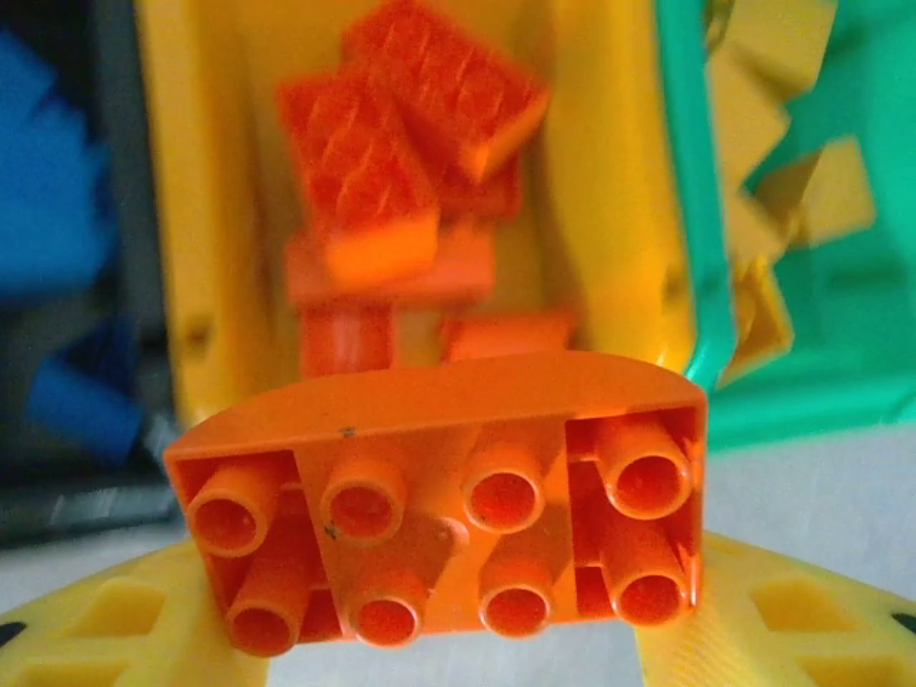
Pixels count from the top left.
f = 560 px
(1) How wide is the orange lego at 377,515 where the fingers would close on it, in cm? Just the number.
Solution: 3.6
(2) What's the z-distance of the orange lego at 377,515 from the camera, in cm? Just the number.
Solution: 6.8
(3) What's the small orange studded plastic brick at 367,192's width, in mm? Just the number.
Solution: 33
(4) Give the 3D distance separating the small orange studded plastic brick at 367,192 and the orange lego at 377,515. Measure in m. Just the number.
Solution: 0.105
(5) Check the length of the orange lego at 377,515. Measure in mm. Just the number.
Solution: 60
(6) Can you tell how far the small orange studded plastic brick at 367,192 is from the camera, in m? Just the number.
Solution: 0.152
